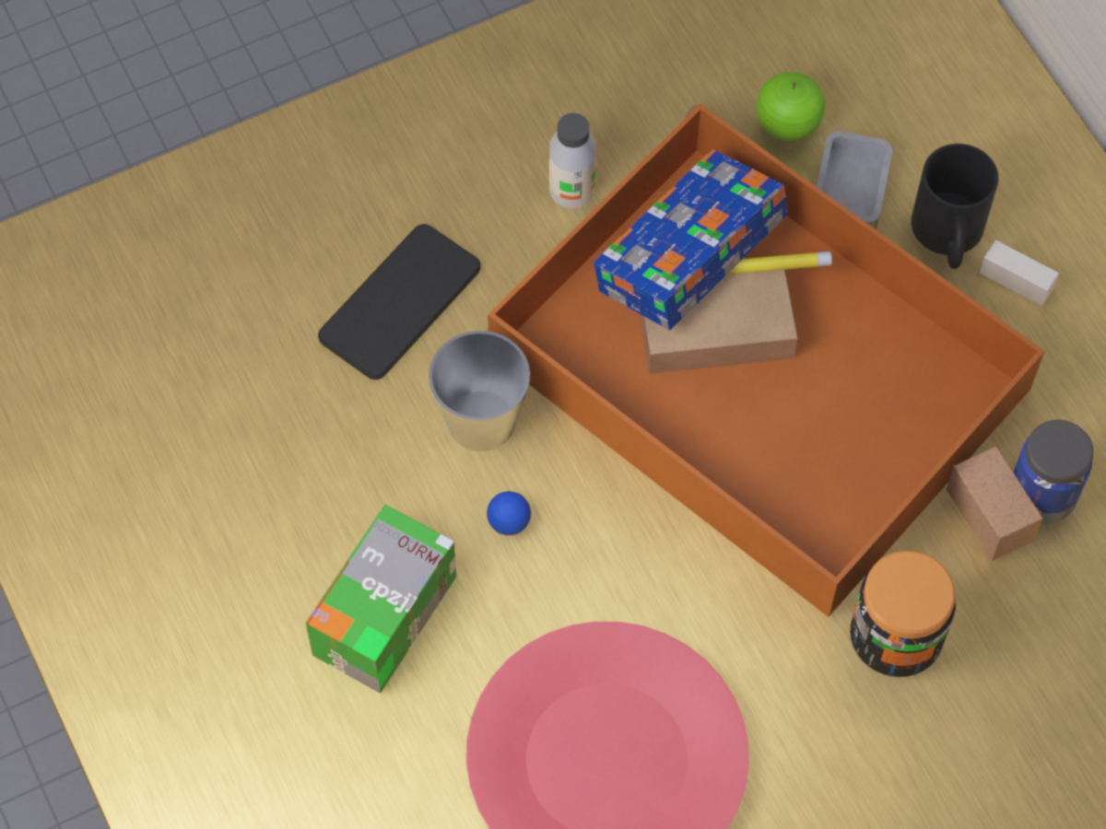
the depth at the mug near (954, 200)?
about 2.51 m
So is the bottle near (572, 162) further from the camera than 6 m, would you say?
no
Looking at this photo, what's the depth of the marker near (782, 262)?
about 2.41 m
